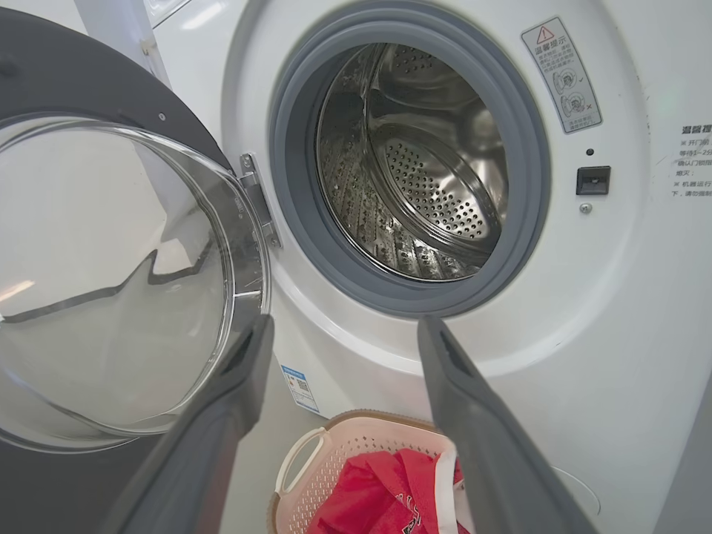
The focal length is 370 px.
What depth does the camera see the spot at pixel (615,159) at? 253mm or so.
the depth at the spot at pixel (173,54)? That's 410mm.
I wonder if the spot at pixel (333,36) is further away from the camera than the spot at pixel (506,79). Yes
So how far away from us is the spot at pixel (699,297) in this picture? Roughly 248mm.
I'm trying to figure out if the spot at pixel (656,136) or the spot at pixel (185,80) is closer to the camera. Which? The closer one is the spot at pixel (656,136).
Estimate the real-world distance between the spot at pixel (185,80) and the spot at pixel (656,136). roughly 458mm
